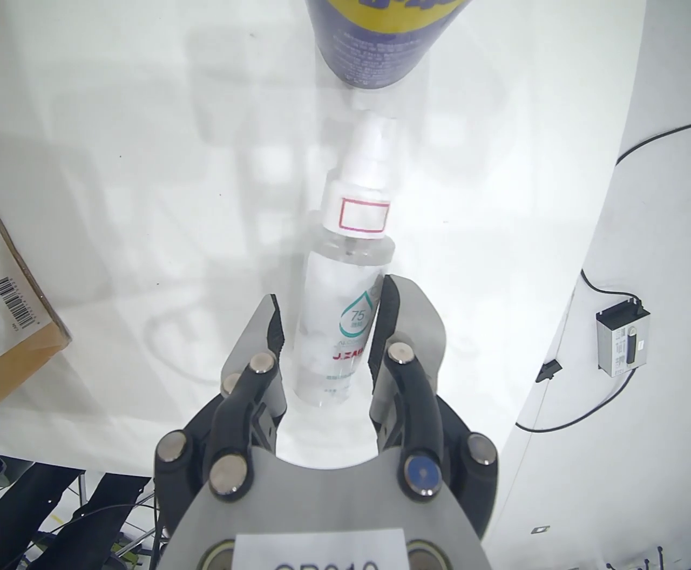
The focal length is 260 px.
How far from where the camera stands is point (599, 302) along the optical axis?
0.760 metres

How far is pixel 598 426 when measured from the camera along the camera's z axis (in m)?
1.081

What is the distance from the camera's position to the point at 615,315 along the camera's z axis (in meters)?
0.768

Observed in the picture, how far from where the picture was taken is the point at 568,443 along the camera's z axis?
3.694 ft

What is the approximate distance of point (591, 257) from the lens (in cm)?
66.0

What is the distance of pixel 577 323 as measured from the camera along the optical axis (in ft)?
2.591

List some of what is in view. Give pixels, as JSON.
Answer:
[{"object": "clear spray bottle", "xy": [345, 302]}, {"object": "dark blue can", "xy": [378, 39]}, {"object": "box", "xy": [21, 318]}]
